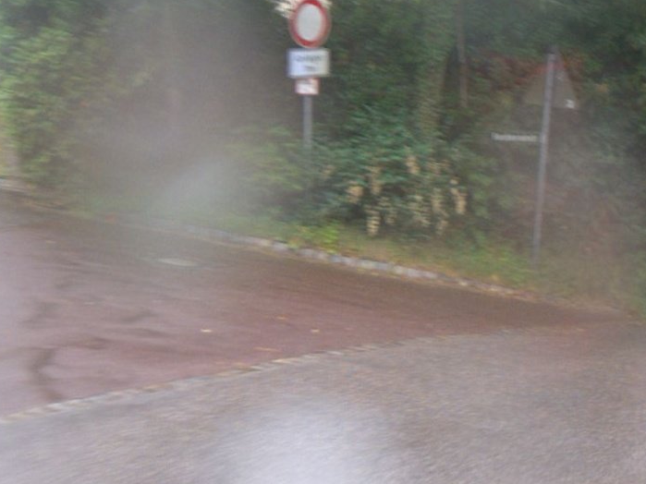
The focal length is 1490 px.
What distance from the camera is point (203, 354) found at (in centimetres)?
1147

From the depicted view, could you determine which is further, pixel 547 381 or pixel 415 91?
pixel 415 91

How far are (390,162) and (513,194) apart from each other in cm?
231

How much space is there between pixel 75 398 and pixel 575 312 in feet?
32.0

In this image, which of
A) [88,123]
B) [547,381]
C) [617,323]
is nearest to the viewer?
[547,381]

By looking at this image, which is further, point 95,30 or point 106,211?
point 95,30

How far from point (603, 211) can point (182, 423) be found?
1202 cm

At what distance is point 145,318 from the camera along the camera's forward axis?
1265 centimetres

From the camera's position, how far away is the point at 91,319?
12.4 m

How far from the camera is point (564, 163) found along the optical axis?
19.6m

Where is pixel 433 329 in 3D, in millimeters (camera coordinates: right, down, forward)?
(1073, 803, 14444)

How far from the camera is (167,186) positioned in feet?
63.3

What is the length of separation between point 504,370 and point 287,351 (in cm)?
179

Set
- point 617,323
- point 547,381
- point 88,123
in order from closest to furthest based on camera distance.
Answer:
1. point 547,381
2. point 617,323
3. point 88,123

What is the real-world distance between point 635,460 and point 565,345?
5604mm

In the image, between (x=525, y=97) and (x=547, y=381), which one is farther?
(x=525, y=97)

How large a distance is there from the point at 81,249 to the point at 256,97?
14.6 ft

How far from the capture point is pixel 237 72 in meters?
19.4

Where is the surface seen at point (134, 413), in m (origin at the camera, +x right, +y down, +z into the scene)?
(-1.15, 0.99, 9.08)

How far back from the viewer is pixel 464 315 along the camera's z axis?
52.7ft

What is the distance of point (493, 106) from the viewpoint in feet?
63.5

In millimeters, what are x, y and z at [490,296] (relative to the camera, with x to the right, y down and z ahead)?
(1967, 606, 17599)

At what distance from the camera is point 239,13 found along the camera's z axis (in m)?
18.4
